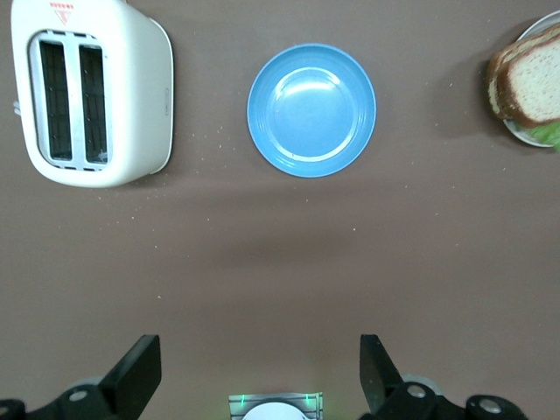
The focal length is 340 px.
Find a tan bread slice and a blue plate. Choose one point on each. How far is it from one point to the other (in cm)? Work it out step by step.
Tan bread slice: pixel (529, 78), depth ~ 48.0 cm
Blue plate: pixel (311, 108), depth ~ 53.4 cm
Difference across the image ~ 30.8 cm
Depth difference = 53.4 - 48.0 = 5.4 cm
Straight-line distance = sqrt(difference across the image**2 + depth difference**2) = sqrt(30.8**2 + 5.4**2) = 31.3 cm
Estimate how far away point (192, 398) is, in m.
0.696
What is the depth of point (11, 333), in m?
0.646
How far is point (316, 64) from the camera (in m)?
0.512
